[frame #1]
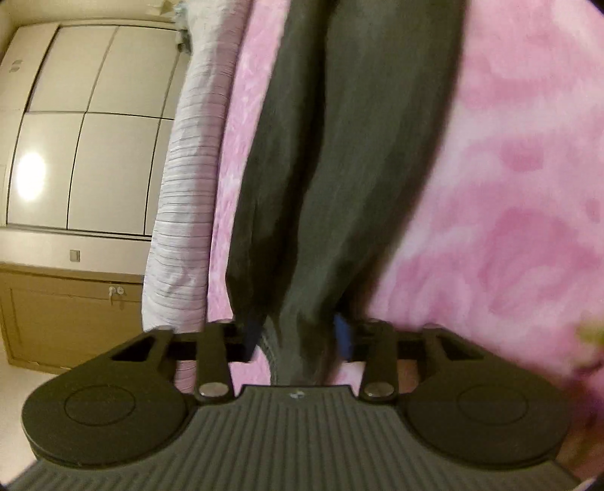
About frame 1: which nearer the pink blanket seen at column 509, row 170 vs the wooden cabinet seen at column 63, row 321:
The pink blanket.
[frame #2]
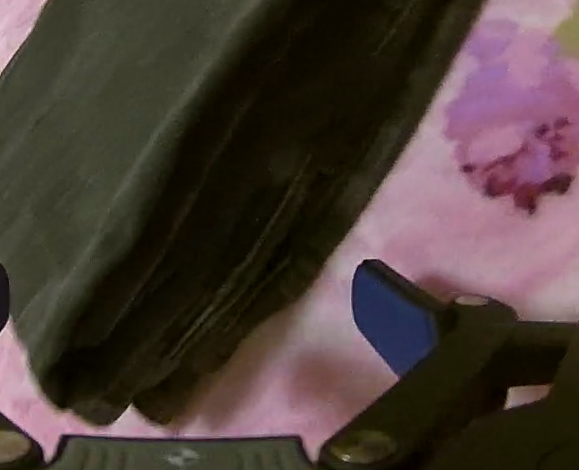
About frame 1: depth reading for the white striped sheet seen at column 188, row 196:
56.9 cm.
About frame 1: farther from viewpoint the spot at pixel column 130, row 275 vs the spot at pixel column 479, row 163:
The spot at pixel column 130, row 275.
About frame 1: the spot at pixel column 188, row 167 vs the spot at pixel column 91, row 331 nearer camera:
The spot at pixel column 188, row 167.
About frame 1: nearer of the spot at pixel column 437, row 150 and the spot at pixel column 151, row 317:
The spot at pixel column 437, row 150.
